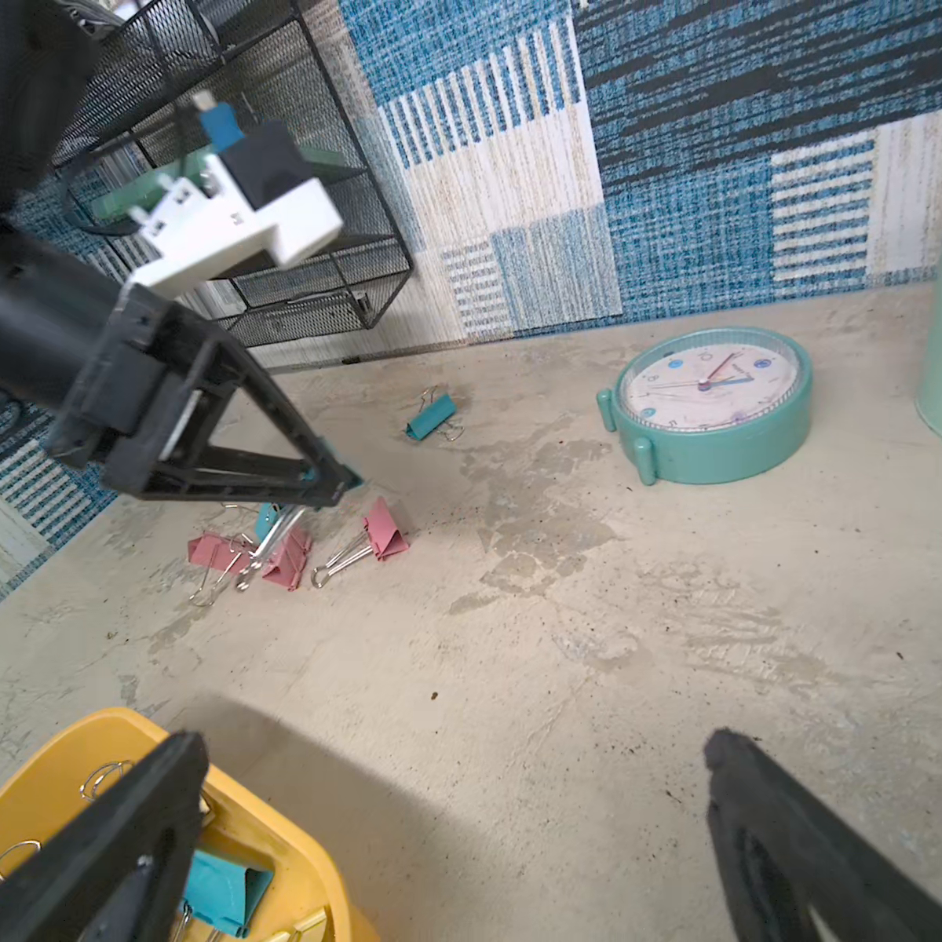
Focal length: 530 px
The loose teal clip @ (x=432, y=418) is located 44.0 cm from the end effector's fingertips.
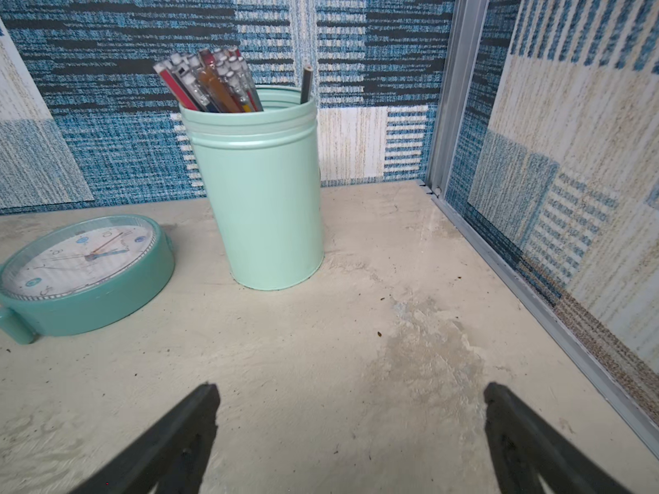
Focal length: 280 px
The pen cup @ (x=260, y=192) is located 17.4 cm from the end effector's fingertips.
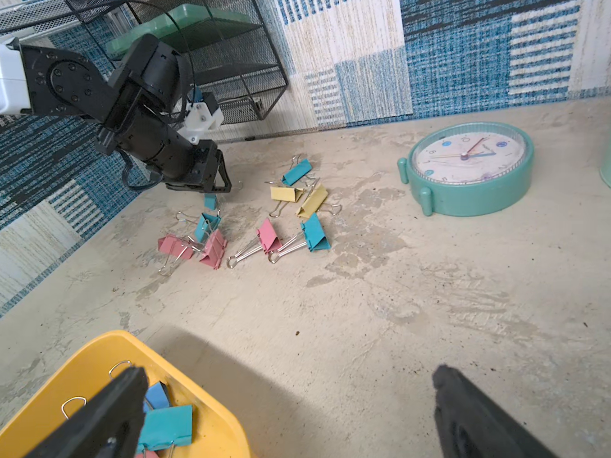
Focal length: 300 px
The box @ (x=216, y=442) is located 21.2 cm from the end effector's fingertips.
